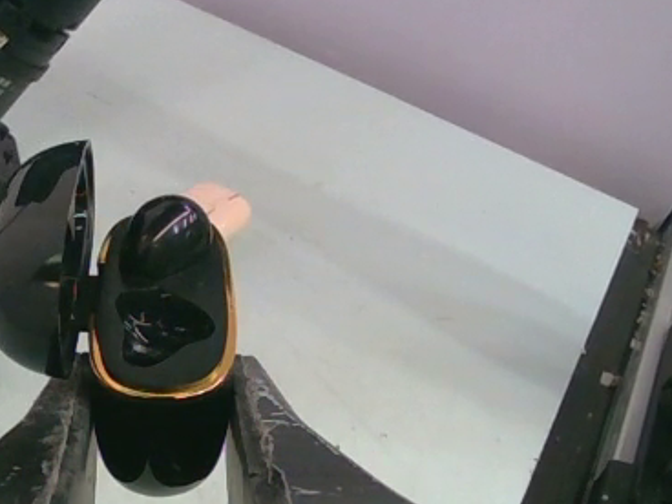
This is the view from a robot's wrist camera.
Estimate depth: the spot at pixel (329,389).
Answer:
0.421 m
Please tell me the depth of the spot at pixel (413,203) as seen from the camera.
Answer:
0.612 m
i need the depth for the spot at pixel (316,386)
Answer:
0.420 m
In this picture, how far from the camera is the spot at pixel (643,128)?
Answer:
0.741 m
